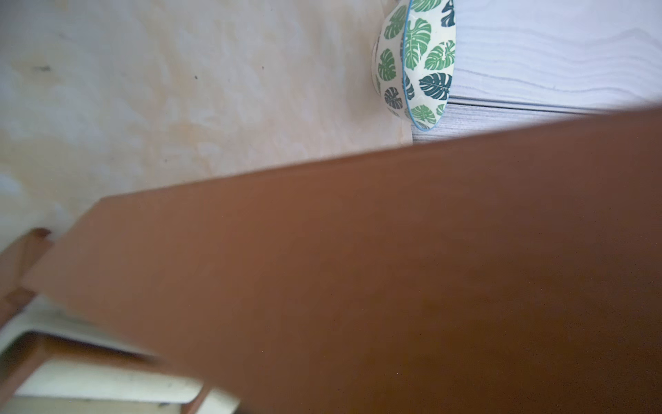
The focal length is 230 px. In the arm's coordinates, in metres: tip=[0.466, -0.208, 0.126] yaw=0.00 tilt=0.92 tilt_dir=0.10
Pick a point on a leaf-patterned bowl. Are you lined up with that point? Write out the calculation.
Leaf-patterned bowl: at (414, 45)
Going straight down, the gripper lands at: (213, 262)
Gap right in the image ≈ 0.211 m
Gap up in the image ≈ 0.146 m
Image right, in the arm's axes = (cos(yaw), sin(yaw)) = (cos(0.00), sin(0.00)) = (1.000, 0.000)
Image up, in the arm's axes = (-sin(yaw), cos(yaw)) = (0.000, 1.000)
Move = gap right × image right + gap up × image up = 0.211 × (1.000, 0.000) + 0.146 × (0.000, 1.000) = (0.211, 0.146) m
New position = tip + move = (0.466, -0.208) + (0.211, 0.146) = (0.677, -0.062) m
Distance to move = √(0.211² + 0.146²) = 0.257 m
Lined up (within 0.02 m)? 0.257 ≥ 0.02, so no
